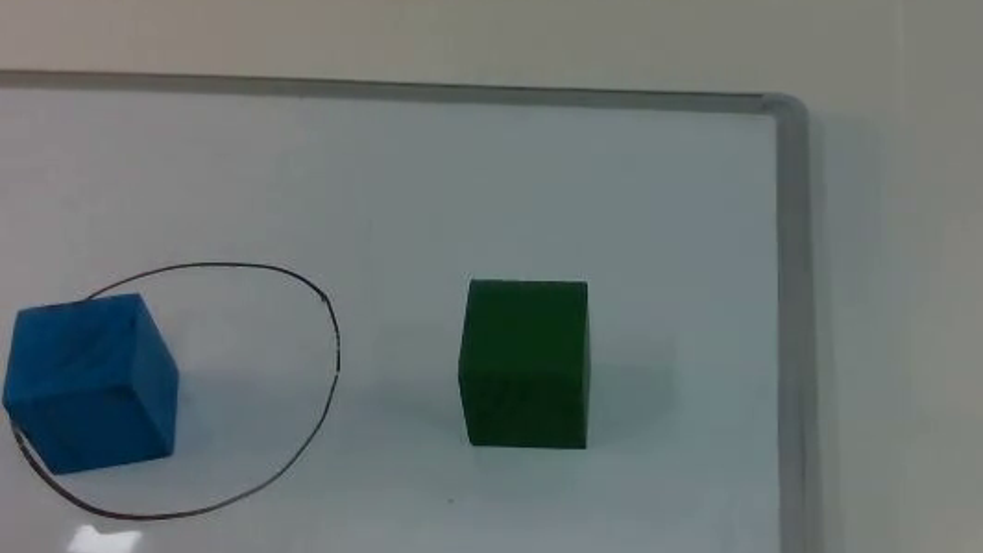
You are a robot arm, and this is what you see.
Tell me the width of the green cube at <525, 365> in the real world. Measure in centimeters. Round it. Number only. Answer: 5
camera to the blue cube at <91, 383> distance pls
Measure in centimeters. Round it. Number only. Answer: 43
